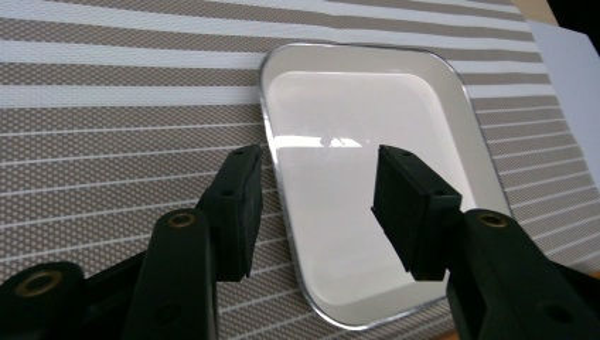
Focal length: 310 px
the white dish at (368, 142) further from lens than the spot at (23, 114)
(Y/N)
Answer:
Y
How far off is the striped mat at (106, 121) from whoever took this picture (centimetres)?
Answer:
14.0 cm
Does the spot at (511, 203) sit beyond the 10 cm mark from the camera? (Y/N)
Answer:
Y
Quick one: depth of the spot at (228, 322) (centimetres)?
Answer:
13.4 cm
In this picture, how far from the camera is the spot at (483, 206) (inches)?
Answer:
7.9 in
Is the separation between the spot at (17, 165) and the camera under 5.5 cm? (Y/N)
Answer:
N
